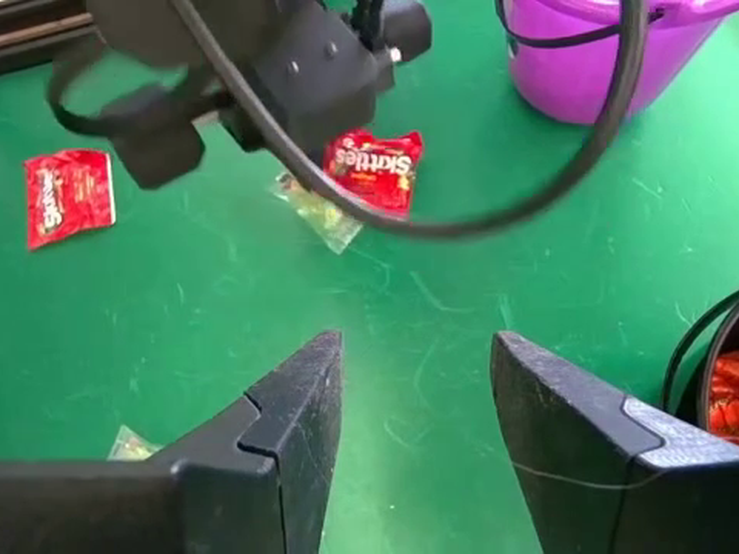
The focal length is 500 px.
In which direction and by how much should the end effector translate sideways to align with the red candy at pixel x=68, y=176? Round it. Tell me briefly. Best guess: 0.27 m left.
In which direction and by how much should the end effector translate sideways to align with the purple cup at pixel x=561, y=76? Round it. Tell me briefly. Best guess: 0.10 m right.
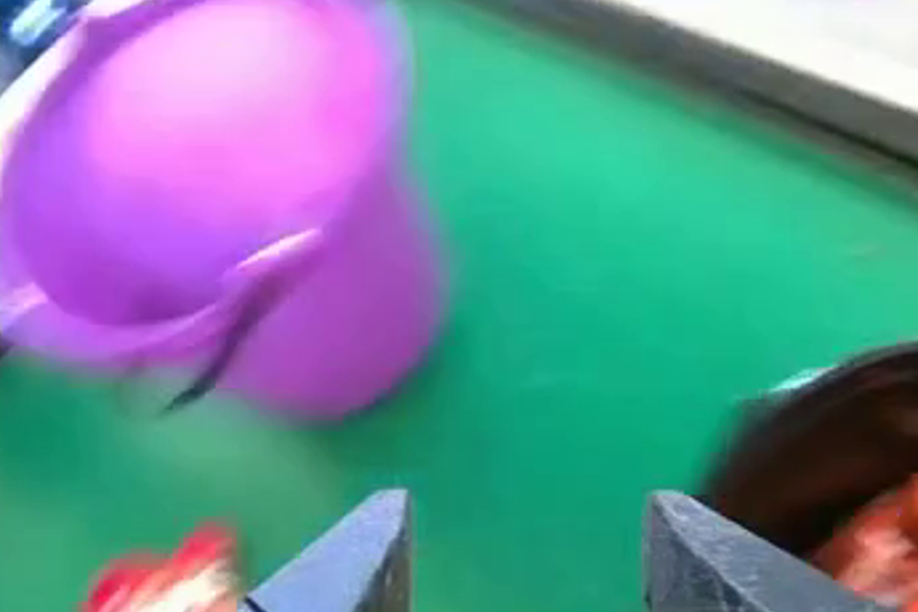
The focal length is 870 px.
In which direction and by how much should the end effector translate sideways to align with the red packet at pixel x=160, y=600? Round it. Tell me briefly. Best guess: 0.14 m left.
